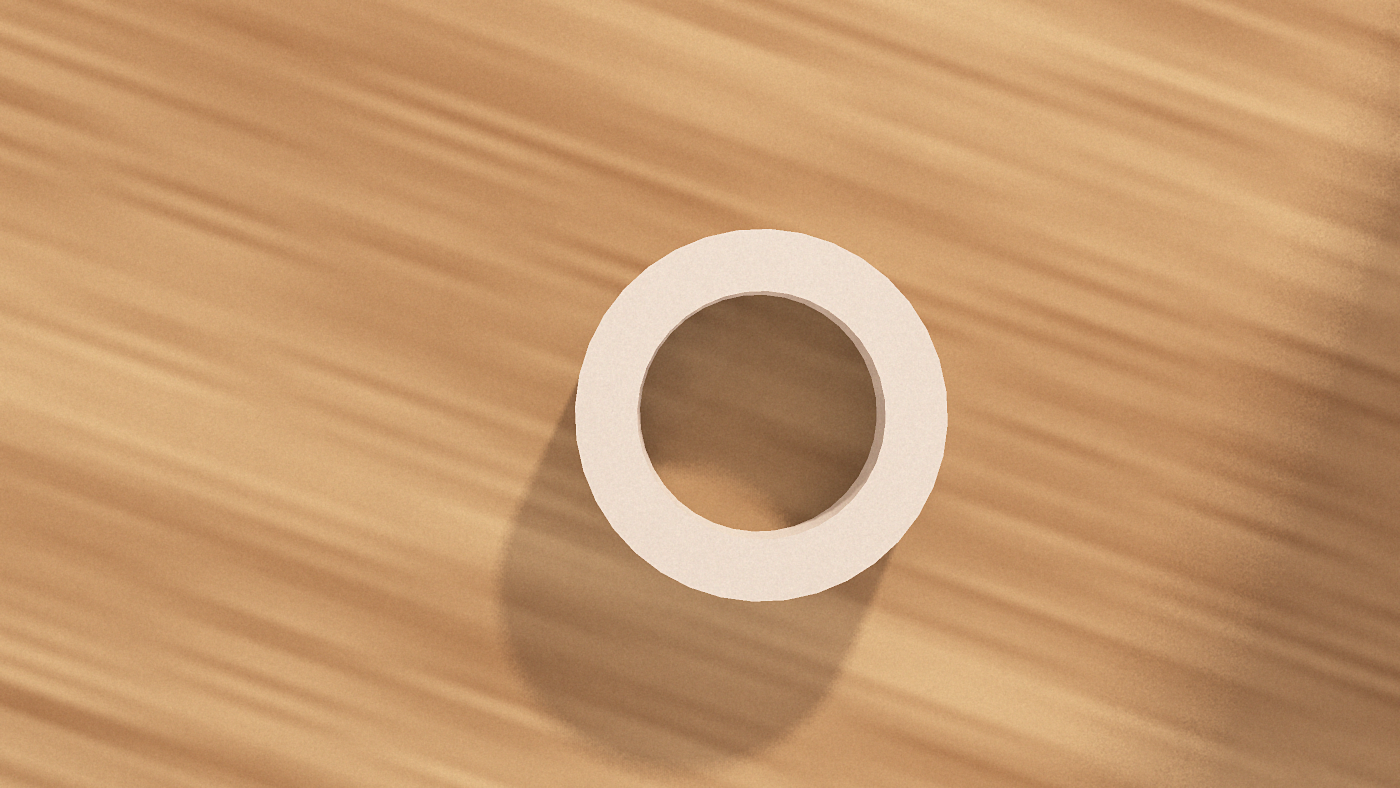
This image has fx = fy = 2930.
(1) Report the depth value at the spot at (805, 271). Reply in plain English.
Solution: Roughly 37.7 cm from the viewpoint.
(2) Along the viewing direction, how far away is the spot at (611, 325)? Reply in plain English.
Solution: Looks like 37.7 cm.
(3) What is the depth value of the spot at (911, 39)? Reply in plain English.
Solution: About 39.5 cm.
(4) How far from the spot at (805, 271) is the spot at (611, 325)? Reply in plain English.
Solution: About 2.6 cm apart.
